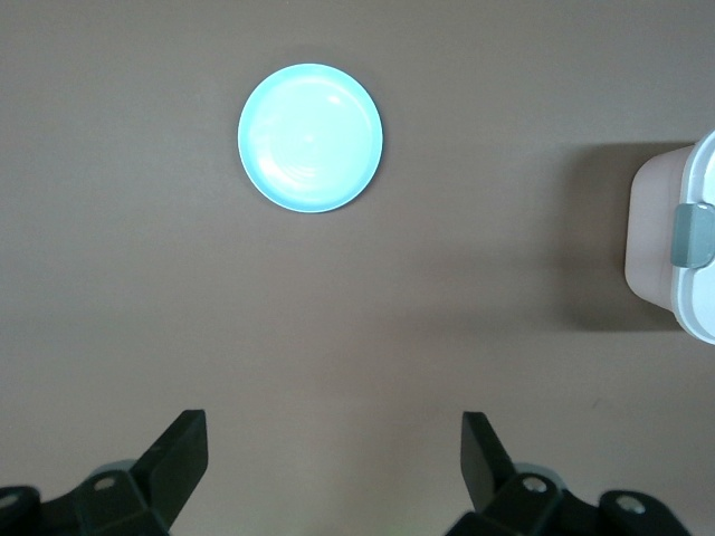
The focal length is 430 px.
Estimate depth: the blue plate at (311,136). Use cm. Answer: I'd estimate 56.7 centimeters.
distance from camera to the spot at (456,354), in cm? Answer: The depth is 61.3 centimeters.
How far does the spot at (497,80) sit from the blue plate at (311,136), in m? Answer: Close to 0.253 meters.
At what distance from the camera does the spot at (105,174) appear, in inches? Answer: I'd say 22.7 inches.
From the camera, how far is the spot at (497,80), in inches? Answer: 22.0 inches or so.
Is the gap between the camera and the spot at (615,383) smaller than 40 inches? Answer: Yep
